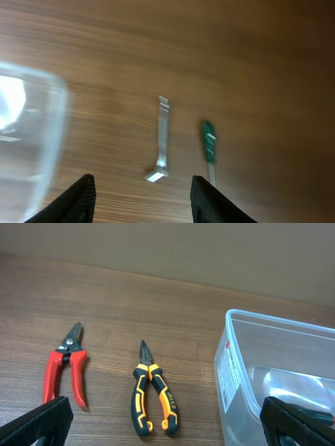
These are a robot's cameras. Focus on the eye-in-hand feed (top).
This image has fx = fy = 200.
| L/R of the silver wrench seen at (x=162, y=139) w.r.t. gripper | right |
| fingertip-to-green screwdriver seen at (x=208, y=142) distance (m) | 0.283 |
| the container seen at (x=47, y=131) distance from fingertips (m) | 0.277 |
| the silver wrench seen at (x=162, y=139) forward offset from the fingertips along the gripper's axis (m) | 0.222 |
